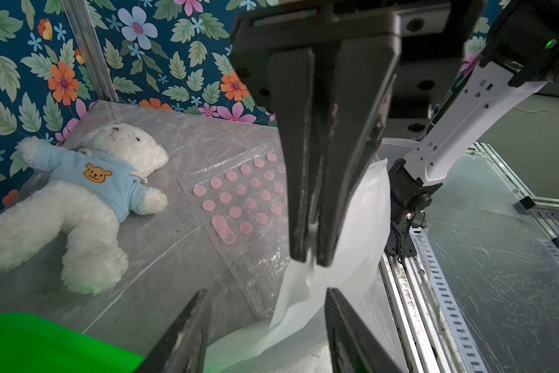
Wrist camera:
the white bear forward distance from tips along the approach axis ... 0.249 m
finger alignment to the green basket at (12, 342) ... Left 0.284 m; down 0.179 m
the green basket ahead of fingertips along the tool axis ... 0.078 m
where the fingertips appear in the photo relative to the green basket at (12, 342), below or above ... Above
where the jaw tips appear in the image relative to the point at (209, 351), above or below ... Above
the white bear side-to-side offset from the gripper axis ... Left 0.287 m
